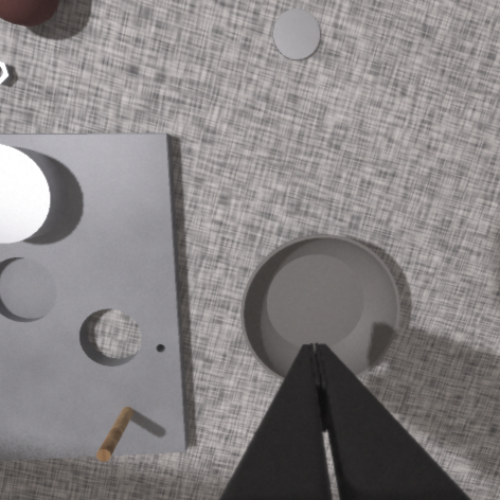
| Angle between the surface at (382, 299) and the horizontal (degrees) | 56 |
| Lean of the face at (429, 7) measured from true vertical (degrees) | 90 |
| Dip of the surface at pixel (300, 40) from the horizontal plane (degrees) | 0 |
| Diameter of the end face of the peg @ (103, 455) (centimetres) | 0.6 |
